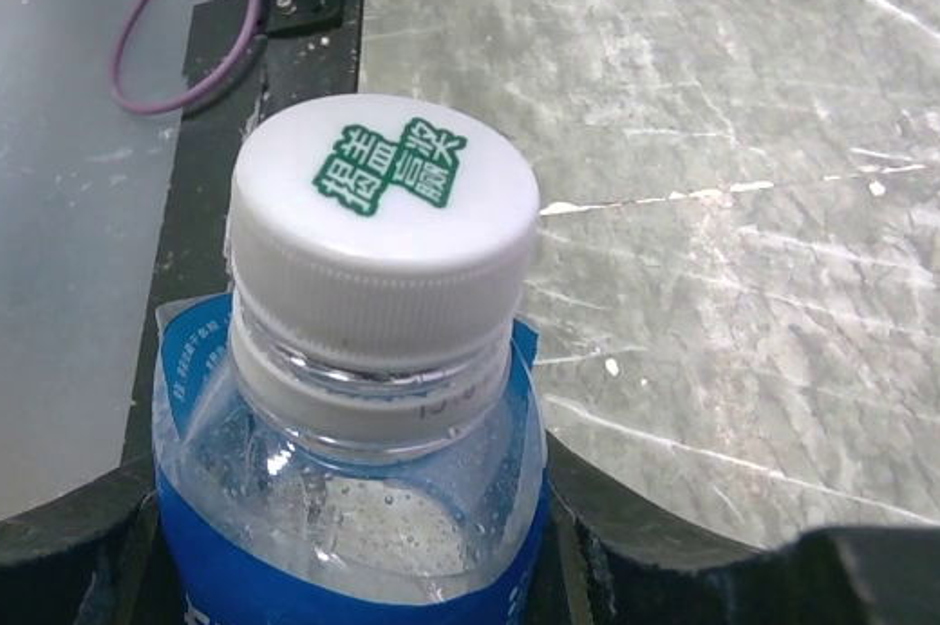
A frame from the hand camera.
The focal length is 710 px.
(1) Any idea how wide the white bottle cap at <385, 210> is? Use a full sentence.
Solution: The true width of the white bottle cap at <385, 210> is 2.7 centimetres.
